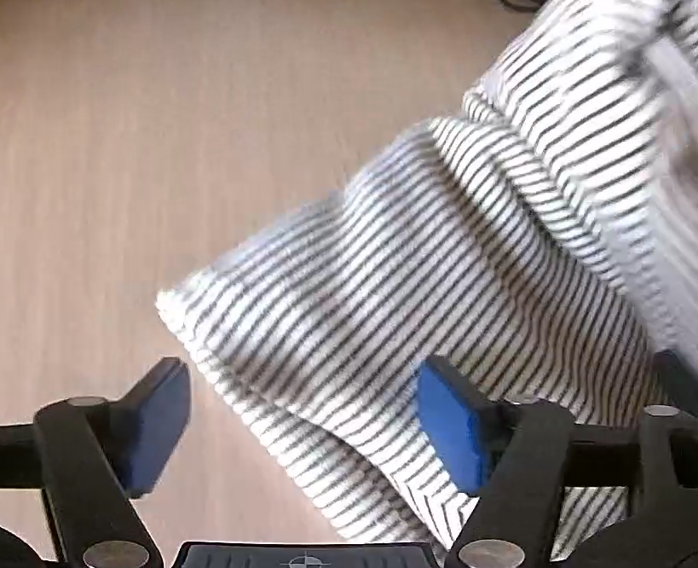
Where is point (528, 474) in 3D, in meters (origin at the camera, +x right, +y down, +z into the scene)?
(0.025, 0.026, 0.083)

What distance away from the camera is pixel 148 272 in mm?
198

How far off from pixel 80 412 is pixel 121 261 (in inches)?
4.29

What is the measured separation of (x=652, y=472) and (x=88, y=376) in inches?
5.97

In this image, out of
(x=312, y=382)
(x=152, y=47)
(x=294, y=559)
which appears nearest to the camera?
(x=294, y=559)

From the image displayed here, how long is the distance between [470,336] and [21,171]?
0.155m

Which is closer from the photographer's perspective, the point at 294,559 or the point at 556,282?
the point at 294,559

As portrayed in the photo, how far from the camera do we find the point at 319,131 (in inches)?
10.17

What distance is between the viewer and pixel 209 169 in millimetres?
227

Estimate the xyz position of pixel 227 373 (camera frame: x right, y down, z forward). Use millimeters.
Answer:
(-30, 23, 159)

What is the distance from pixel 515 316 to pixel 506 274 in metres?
0.012

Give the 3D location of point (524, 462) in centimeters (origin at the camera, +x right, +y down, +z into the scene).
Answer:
(2.5, 2.5, 8.6)

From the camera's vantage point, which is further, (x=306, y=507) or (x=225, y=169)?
(x=225, y=169)

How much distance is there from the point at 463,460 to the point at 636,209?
0.085m

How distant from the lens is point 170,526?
16.4 centimetres

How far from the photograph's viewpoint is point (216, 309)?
0.526 ft

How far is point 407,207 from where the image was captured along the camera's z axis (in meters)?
0.175

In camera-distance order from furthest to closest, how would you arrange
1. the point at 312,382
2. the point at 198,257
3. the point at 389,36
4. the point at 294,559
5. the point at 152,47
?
the point at 389,36
the point at 152,47
the point at 198,257
the point at 312,382
the point at 294,559

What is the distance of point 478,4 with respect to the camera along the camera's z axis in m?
0.364

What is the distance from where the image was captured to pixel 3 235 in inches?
7.25

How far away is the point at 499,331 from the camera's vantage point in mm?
166

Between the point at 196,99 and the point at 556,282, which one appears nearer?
the point at 556,282

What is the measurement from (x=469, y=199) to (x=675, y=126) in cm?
6.1
